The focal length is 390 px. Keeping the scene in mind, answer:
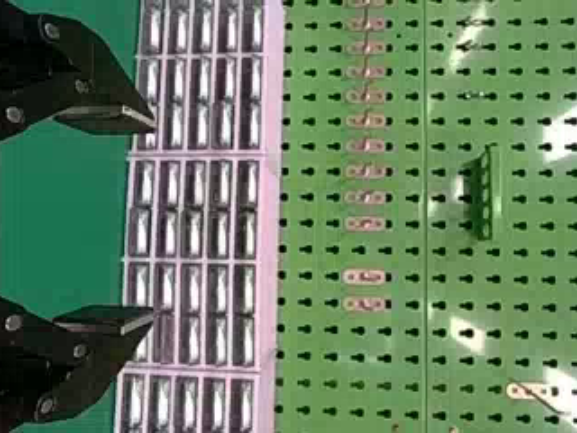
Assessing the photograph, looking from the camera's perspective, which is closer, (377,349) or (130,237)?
(130,237)

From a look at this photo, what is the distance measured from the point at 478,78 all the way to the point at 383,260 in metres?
0.40

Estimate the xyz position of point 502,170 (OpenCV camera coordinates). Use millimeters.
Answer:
(401, -87, 698)

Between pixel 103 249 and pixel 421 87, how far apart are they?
62.1cm

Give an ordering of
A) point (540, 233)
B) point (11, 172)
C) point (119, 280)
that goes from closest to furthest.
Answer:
point (11, 172) < point (119, 280) < point (540, 233)

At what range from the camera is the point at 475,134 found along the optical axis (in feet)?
2.34

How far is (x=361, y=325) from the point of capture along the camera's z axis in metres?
0.71

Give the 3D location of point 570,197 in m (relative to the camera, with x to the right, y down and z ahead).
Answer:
(0.522, -0.035, 0.675)

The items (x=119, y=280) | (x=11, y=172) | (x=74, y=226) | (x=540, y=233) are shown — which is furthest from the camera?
(x=540, y=233)

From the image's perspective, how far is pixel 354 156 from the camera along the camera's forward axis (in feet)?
2.44

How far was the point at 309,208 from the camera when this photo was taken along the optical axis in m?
0.75

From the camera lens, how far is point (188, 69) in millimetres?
645

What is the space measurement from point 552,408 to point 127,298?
737 mm

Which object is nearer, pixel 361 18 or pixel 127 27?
pixel 127 27

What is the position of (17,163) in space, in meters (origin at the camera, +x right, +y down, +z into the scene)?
(-0.288, -0.057, 0.438)

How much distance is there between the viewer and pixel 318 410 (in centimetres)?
71.2

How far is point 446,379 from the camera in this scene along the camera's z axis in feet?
2.23

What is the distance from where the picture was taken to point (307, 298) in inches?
29.15

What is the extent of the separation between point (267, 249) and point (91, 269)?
10.09 inches

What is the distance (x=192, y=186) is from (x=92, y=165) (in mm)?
138

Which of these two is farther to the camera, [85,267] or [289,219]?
[289,219]

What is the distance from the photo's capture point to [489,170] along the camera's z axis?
641 millimetres

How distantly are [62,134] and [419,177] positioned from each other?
570 millimetres
